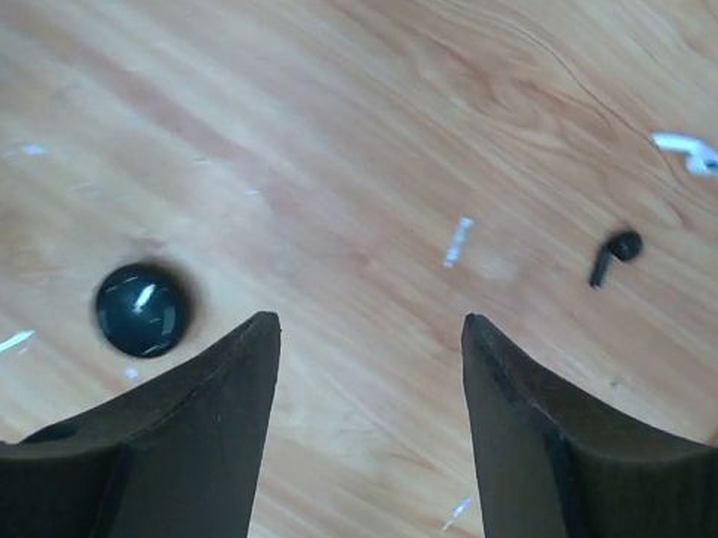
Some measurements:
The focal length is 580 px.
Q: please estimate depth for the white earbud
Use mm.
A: Approx. 258 mm.
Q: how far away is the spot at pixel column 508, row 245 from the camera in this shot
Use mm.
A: Approx. 279 mm.
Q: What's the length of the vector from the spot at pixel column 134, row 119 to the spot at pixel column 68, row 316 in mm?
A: Approx. 111 mm.
